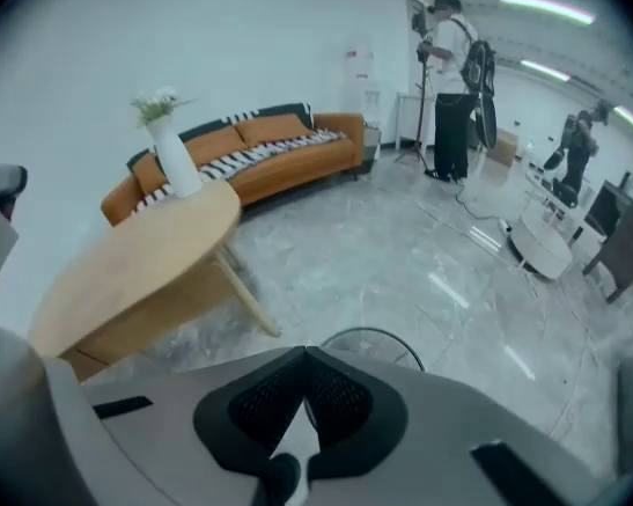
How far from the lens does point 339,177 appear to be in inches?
59.37

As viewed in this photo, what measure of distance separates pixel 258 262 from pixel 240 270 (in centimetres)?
10.2

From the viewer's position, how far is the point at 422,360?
0.48m

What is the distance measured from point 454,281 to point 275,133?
139.2 cm

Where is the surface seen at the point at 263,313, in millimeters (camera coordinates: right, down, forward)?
(-167, 189, 514)

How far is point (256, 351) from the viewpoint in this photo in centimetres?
54.5

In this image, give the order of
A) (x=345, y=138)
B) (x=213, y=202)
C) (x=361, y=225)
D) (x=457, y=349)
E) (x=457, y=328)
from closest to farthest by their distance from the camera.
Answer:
1. (x=213, y=202)
2. (x=457, y=349)
3. (x=457, y=328)
4. (x=361, y=225)
5. (x=345, y=138)

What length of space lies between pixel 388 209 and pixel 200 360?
1297 millimetres

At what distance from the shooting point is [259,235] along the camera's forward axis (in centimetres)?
100.4

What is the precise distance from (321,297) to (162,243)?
1.858 feet

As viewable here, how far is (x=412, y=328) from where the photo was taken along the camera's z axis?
0.57 m

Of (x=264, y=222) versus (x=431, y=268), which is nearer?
(x=431, y=268)

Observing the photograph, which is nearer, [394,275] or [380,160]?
[394,275]

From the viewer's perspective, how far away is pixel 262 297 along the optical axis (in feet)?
2.33

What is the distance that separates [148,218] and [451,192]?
192.7 cm

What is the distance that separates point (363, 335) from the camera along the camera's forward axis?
57.3 centimetres

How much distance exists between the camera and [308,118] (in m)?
1.34

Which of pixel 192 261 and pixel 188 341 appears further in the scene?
pixel 188 341

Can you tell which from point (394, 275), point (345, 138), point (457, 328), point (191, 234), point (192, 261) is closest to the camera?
point (192, 261)

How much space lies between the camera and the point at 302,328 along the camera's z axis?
0.61 metres

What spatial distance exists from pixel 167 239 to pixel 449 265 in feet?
3.54

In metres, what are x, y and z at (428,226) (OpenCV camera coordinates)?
(0.682, -0.166, 0.960)

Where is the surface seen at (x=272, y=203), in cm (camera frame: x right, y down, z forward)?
(-32.9, -37.6, 126.6)
